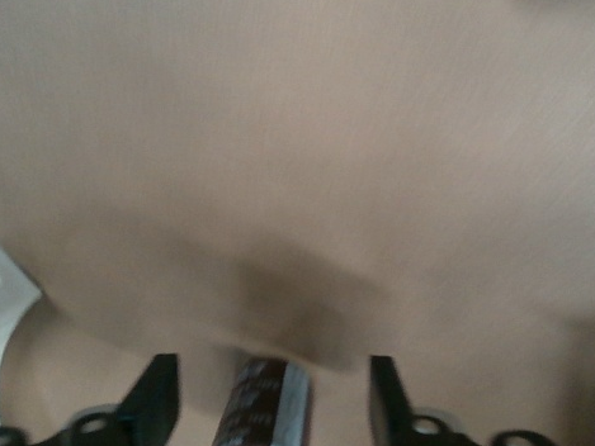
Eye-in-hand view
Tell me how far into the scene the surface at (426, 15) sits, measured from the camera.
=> 5.4 inches
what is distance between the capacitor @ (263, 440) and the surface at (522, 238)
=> 3.9 inches
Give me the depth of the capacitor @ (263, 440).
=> 5.6 inches
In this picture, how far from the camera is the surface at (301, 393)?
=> 6.5 inches
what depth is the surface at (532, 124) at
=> 5.7 inches
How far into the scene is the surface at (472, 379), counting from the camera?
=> 6.7 inches
